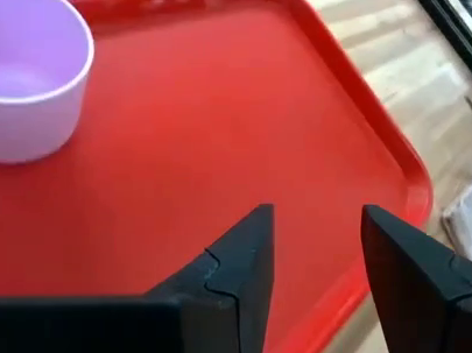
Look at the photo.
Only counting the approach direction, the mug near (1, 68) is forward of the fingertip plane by 16.4 cm.
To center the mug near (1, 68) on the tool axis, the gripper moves 20.7 cm to the left and 2.7 cm up.
